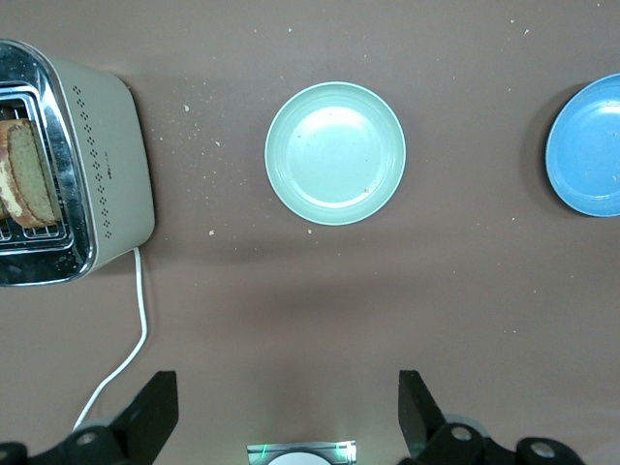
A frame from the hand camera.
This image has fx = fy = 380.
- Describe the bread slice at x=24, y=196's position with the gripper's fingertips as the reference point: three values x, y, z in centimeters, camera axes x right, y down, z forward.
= (-26.2, -10.0, 18.7)
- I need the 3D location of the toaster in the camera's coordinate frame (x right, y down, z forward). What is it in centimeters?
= (-24.6, -13.5, 39.5)
